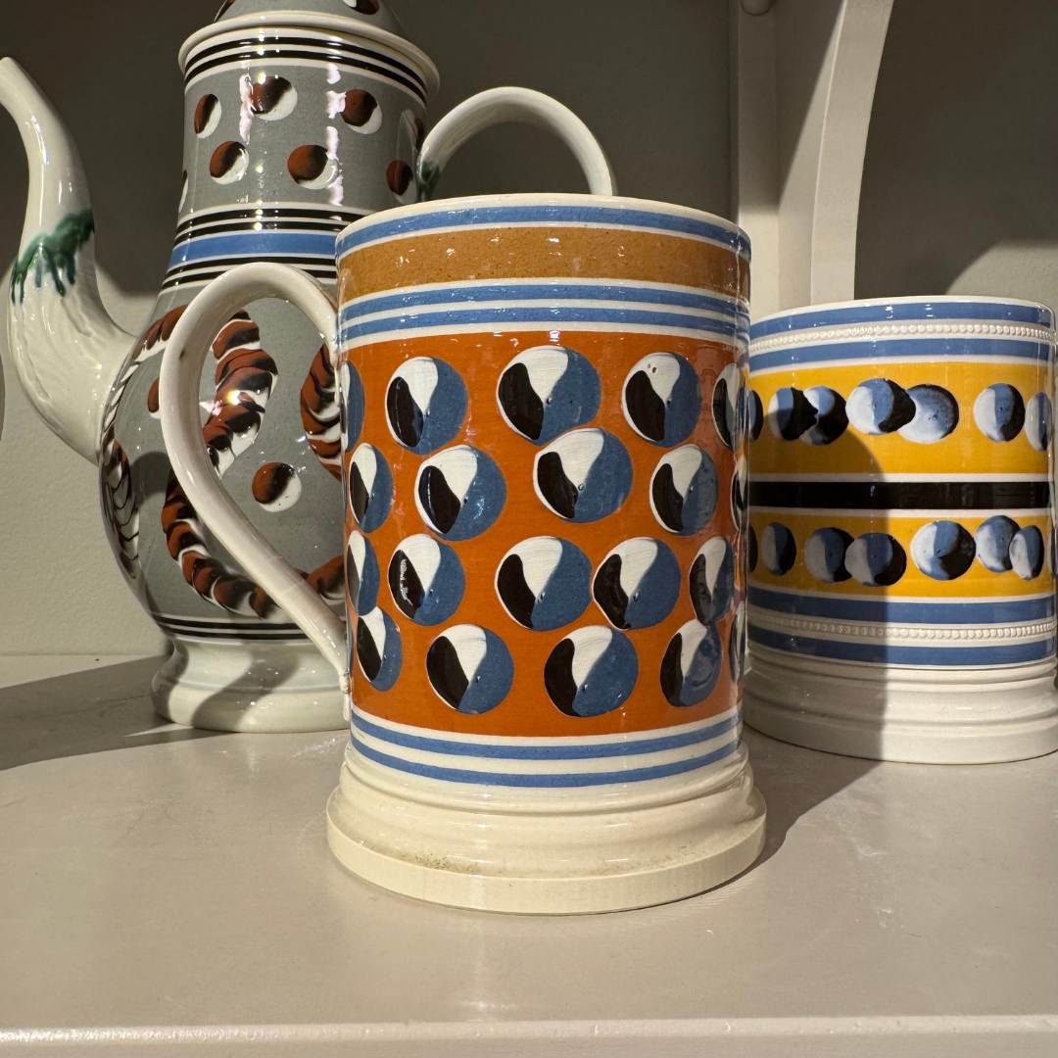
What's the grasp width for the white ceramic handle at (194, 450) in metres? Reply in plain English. The width across the white ceramic handle at (194, 450) works out to 0.046m.
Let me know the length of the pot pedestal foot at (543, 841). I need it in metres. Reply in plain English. Judging from the image, the pot pedestal foot at (543, 841) is about 0.093m long.
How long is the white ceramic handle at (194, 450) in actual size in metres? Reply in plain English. The real-world length of the white ceramic handle at (194, 450) comes to approximately 0.097m.
